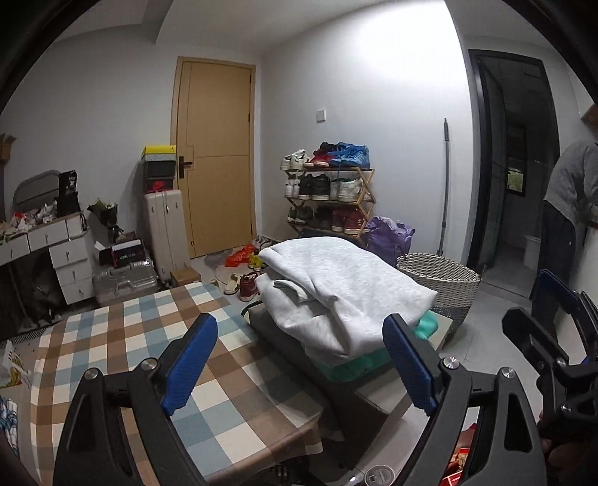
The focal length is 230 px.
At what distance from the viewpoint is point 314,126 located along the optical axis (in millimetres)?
1621

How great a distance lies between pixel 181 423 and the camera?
0.258 meters

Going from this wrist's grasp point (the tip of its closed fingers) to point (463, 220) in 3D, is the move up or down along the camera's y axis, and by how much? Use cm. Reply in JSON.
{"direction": "up", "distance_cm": 22.3}

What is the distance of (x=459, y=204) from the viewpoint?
3.222ft

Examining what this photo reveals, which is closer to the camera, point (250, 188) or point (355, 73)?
point (355, 73)

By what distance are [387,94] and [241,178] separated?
1634 mm

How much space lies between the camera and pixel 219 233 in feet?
7.335

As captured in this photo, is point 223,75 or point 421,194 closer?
point 421,194

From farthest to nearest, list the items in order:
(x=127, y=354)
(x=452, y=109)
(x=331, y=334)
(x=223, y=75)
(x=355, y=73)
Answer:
1. (x=223, y=75)
2. (x=355, y=73)
3. (x=452, y=109)
4. (x=127, y=354)
5. (x=331, y=334)

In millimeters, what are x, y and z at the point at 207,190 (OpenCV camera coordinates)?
(-894, -627, 2017)

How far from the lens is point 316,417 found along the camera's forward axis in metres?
0.303

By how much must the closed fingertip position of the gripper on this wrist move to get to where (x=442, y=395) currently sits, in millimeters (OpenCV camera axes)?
(50, 14, -73)

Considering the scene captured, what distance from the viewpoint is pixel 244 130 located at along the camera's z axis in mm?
2084

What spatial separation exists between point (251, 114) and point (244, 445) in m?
2.590

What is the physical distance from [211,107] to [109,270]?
172.1cm

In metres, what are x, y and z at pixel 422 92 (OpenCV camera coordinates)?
(0.694, -0.932, 0.925)

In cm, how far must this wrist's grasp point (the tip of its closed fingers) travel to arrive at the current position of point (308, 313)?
19.4

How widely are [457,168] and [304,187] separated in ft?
3.059

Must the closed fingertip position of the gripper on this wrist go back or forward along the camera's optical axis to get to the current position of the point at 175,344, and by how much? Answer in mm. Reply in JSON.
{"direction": "back", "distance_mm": 49}

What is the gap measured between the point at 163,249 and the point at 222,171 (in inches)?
40.74

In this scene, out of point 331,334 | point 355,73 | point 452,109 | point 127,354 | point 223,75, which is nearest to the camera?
point 331,334

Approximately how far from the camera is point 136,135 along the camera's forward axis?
1383 mm

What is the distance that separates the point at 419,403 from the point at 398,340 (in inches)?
1.24

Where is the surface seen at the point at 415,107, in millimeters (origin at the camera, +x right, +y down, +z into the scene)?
(658, -853, 990)

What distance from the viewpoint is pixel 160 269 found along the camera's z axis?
1437mm

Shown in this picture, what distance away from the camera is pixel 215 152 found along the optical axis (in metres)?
1.952

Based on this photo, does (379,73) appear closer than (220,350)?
No
